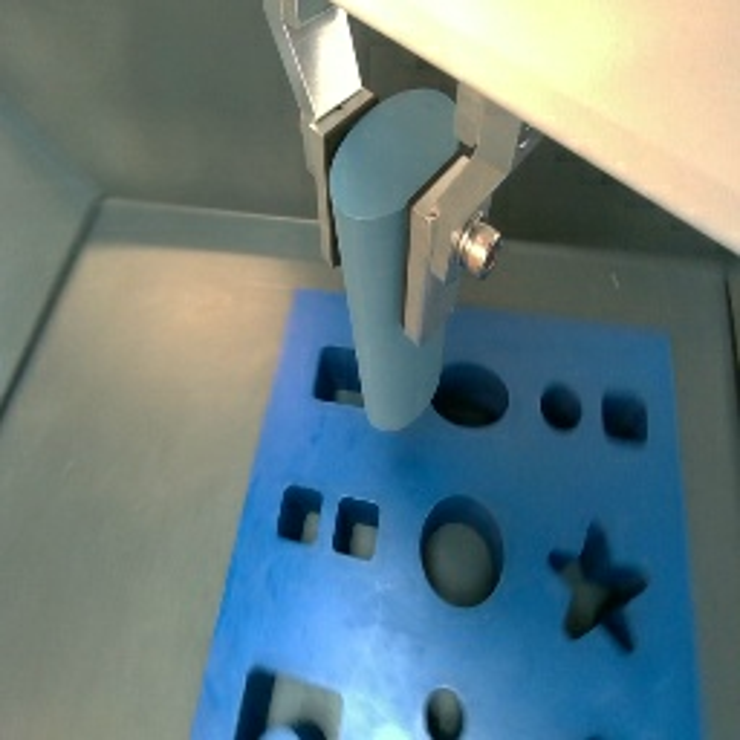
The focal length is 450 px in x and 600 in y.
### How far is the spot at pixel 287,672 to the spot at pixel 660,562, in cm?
It's about 18.9 cm.

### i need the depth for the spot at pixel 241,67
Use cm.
It's 30.5 cm away.

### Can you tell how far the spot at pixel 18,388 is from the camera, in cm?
36.8 cm from the camera.

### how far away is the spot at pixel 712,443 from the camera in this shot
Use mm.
Close to 282 mm.

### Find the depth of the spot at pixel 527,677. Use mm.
That's 210 mm.

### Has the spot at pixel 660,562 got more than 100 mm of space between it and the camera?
Yes

